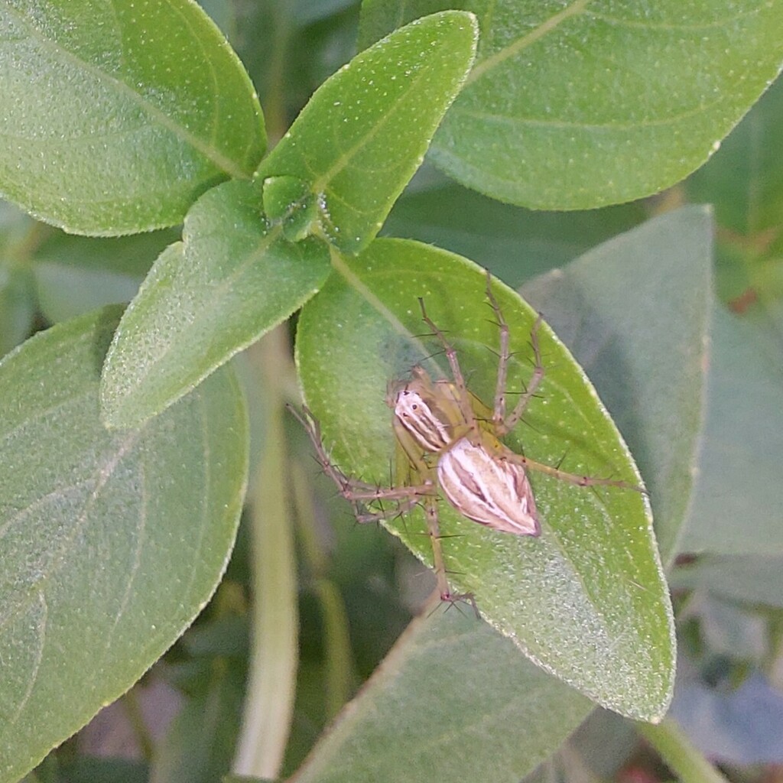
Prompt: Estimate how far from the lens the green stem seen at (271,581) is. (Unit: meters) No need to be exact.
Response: Approximately 0.06 m

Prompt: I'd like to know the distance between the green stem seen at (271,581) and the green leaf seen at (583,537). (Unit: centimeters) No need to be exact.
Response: Approximately 2 cm

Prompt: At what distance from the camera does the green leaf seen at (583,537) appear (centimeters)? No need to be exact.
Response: Approximately 5 cm

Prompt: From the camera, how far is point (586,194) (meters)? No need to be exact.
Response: Approximately 0.05 m

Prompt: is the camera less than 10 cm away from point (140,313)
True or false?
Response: True

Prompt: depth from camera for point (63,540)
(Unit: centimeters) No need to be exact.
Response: Approximately 5 cm

